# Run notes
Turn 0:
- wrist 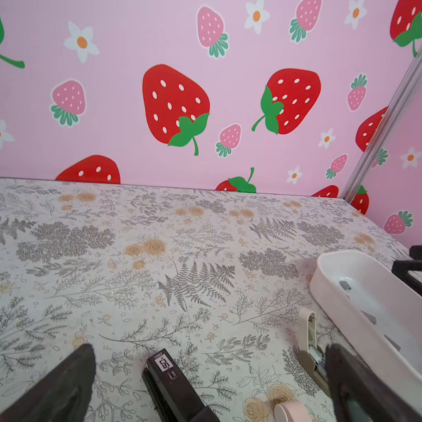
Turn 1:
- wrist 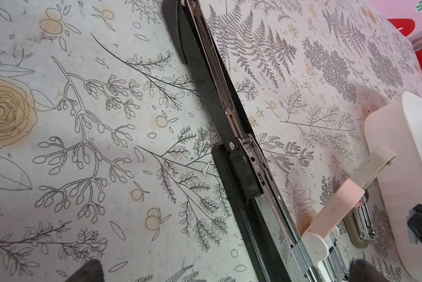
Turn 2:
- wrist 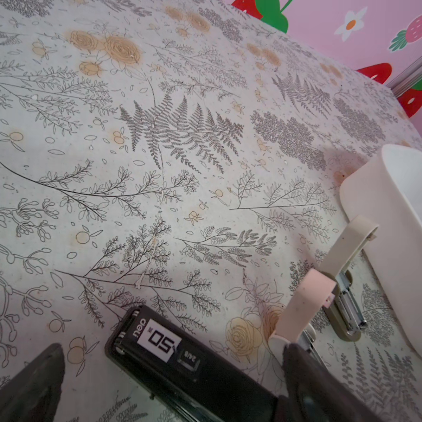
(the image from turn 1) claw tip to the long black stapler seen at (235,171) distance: 4 inches.
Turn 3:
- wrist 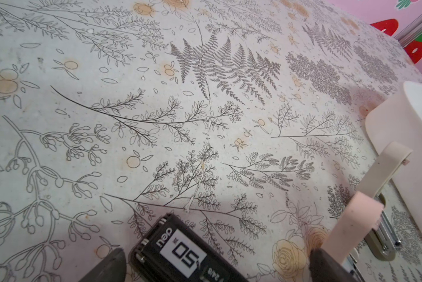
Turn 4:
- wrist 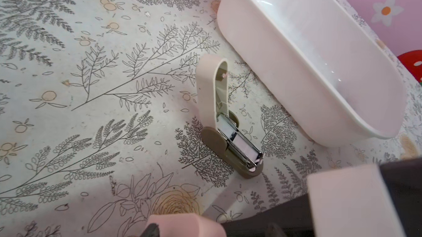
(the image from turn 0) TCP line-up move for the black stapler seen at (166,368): 2 inches to the left, 7 inches down.
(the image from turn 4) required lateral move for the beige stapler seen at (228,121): Right.
